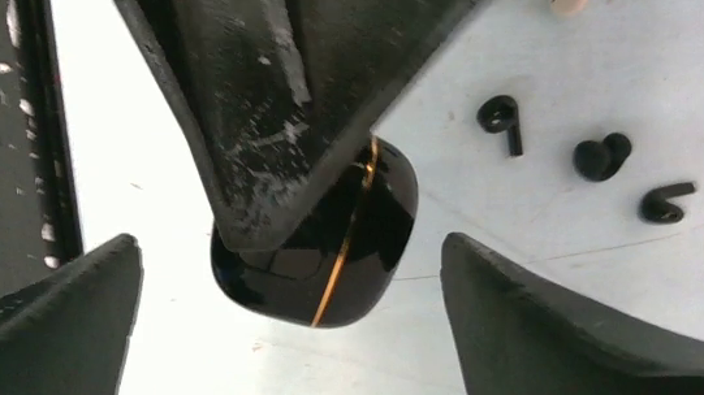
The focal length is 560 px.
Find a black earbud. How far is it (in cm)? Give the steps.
Position in the image: (601, 156)
Edges: (574, 166), (630, 151)
Apparent size = √((630 − 574)² + (166 − 151)²) = 58 px
Real size ≈ 2.7 cm
Depth = focal length × real size / apparent size = 560 × 2.7 / 58 = 26.1 cm
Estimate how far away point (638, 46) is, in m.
0.256
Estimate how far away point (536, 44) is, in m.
0.251
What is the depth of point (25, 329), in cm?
8.6
